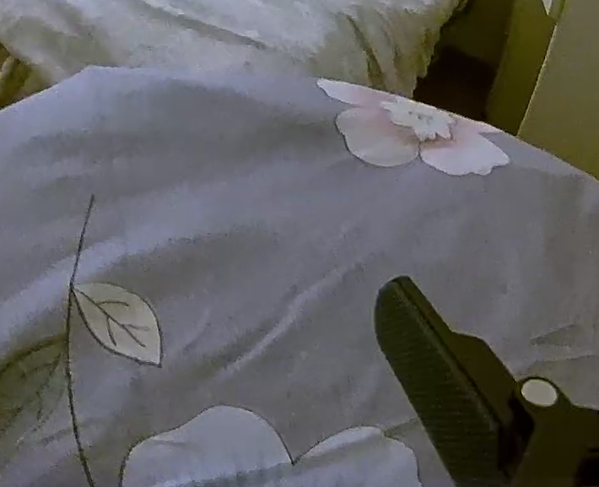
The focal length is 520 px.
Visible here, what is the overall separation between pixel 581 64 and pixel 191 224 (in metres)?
0.73

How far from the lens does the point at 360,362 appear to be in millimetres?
226

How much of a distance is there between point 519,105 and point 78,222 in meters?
1.49

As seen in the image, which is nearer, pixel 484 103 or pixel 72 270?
pixel 72 270

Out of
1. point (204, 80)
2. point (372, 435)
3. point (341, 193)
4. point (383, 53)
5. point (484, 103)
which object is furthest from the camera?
point (484, 103)

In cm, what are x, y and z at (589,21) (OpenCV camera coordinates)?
(47.2, -30.2, 66.4)

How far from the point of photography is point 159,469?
0.17 m

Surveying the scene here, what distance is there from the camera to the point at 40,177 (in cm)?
25.5

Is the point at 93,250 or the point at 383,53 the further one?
the point at 383,53

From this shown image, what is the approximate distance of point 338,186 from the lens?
31.0 centimetres

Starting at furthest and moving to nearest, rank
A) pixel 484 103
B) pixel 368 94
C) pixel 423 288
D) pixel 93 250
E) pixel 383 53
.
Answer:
pixel 484 103 > pixel 383 53 > pixel 368 94 > pixel 423 288 > pixel 93 250

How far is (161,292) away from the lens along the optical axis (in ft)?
0.75

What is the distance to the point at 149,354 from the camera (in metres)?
0.20

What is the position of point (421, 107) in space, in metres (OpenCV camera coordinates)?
(0.101, -0.103, 0.400)

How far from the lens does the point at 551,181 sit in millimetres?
336

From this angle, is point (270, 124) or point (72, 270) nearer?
point (72, 270)

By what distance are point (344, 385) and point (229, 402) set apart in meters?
0.05

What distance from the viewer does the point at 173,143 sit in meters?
0.30

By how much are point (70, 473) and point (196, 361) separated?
0.07 metres

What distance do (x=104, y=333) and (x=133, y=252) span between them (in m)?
0.05

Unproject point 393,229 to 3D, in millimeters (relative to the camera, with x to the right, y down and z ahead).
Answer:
(53, -7, 292)

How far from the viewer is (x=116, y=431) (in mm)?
175

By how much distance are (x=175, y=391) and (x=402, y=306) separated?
11.7 cm
